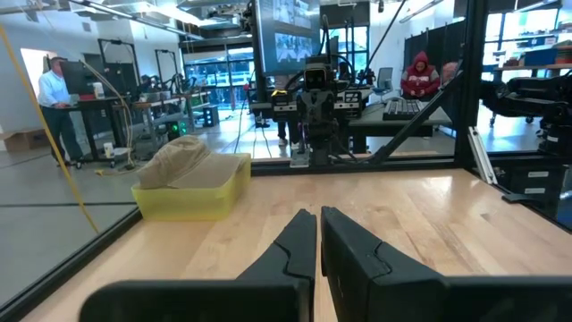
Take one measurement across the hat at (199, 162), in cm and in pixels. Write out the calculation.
Physical span ≈ 18.7 cm
Endpoints: (148, 162), (242, 162)
Span in the image = 242 - 148 = 94 px
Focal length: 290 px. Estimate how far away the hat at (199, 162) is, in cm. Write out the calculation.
Distance from the camera = focal length × physical span / span in the image = 290 × 18.7 / 94 = 57.7 cm
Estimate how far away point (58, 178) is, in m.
3.78
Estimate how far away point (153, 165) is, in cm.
55.9
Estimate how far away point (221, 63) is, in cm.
501.1
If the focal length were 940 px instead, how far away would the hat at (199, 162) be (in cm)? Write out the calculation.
Distance from the camera = focal length × physical span / span in the image = 940 × 18.7 / 94 = 187.0 cm
